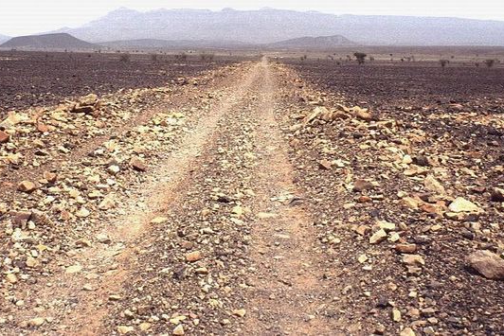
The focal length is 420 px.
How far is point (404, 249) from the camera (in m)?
5.734
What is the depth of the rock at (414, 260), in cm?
545.7
